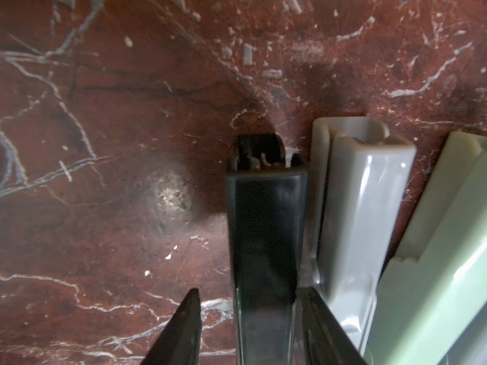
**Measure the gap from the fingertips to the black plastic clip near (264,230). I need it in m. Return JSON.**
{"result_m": 0.032}

